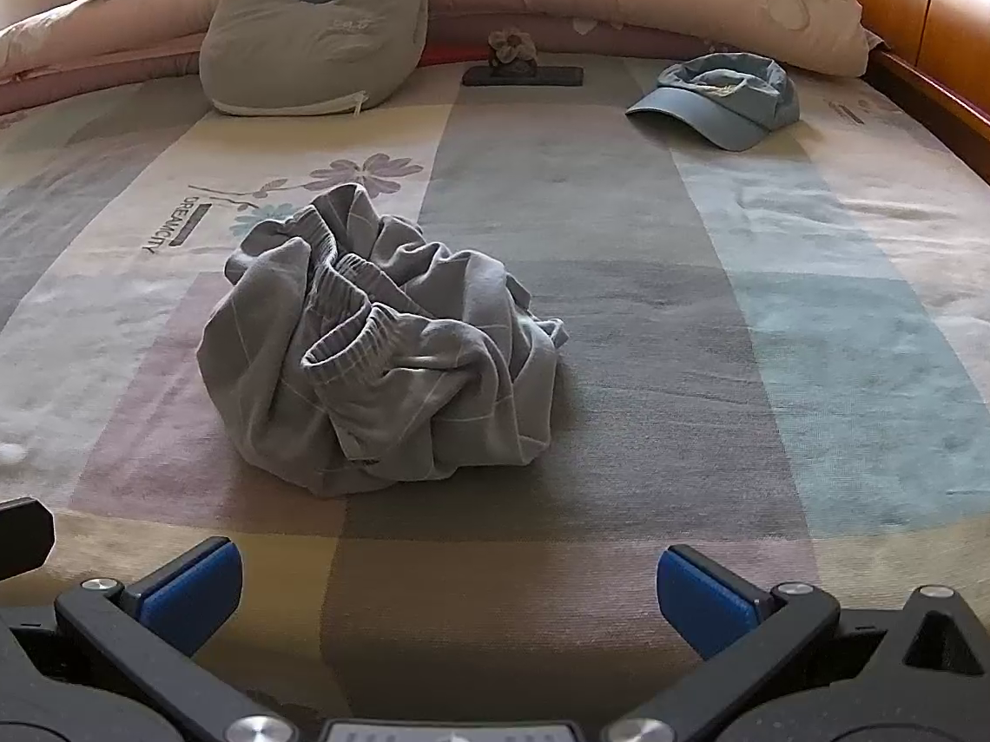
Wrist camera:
<question>How wide is the long grey garment @ column 366, row 355, so I know how far to open the claw? Measure in inches. A rough figure will do. Don't use digits.</question>
<answer>Seven inches.</answer>
<question>From where this photo was taken, how far away is the blue cap? Measure in inches. A rough figure will do. Don't use digits.</question>
<answer>Twenty-five inches.</answer>
